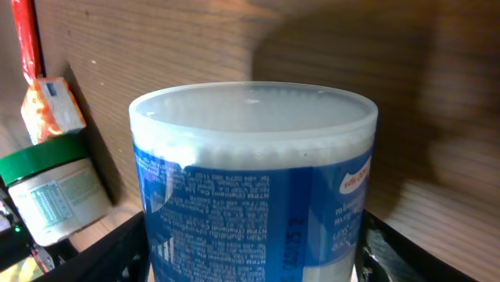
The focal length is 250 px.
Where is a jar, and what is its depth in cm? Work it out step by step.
Pixel: (48, 172)
Opposite edges: (35, 146), (75, 232)
Size in the image = √((75 − 35)² + (232 − 146)²) = 95 px
Physical size ≈ 8.2 cm
Distance = focal length × physical size / size in the image = 250 × 8.2 / 95 = 21.6 cm
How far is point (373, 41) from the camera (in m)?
0.092
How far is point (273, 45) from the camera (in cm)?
11.4
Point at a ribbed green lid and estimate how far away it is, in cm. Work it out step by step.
Pixel: (61, 150)
Opposite edges: (36, 145), (45, 168)
Size in the image = √((45 − 36)² + (168 − 145)²) = 25 px
Physical size ≈ 2.2 cm
Distance = focal length × physical size / size in the image = 250 × 2.2 / 25 = 22.0 cm
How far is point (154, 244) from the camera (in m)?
0.076
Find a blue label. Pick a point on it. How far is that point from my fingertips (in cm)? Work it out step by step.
Where the fingertips would meet: at (247, 233), depth ≈ 9.5 cm
Blue label: at (245, 225), depth ≈ 6.3 cm
Forward = object depth − fingertip depth = 6.3 − 9.5 = -3.2 cm
Right of the fingertips ≈ 0.0 cm
Down from the fingertips ≈ -1.4 cm
Distance = √(forward² + right² + down²) = √((-3.2)² + 0.0² + (-1.4)²) = 3.5 cm
